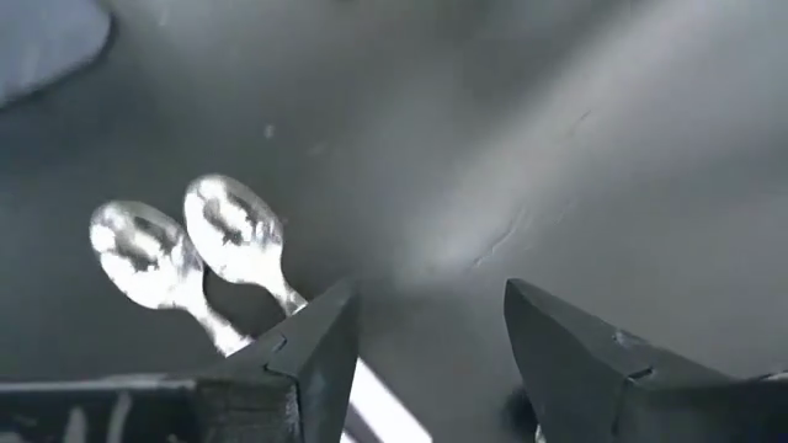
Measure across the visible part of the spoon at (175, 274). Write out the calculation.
Real span ≈ 3.5 cm
Edge pixels: (133, 300), (200, 260)
Apparent span = √((200 − 133)² + (300 − 260)²) = 78 px
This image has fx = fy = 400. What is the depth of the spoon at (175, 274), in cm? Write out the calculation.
Distance = focal length × real span ÷ apparent span = 400 × 3.5 ÷ 78 = 17.9 cm
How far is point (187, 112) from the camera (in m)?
0.195
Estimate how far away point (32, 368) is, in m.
0.175
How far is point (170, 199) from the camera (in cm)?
18.9
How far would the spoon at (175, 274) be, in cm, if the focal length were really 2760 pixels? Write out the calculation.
Distance = focal length × real span ÷ apparent span = 2760 × 3.5 ÷ 78 = 123.8 cm
